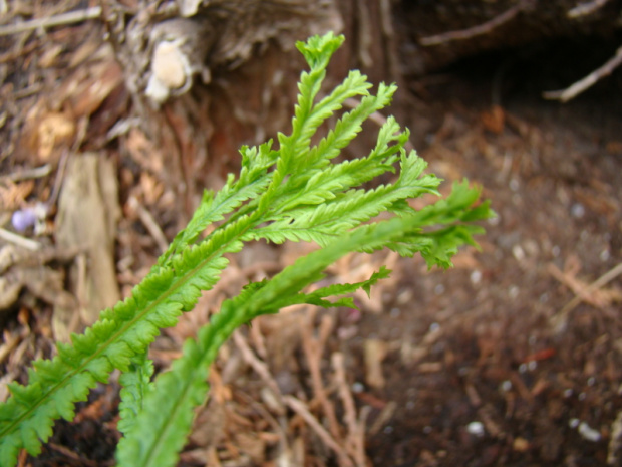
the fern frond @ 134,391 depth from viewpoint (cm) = 21.4
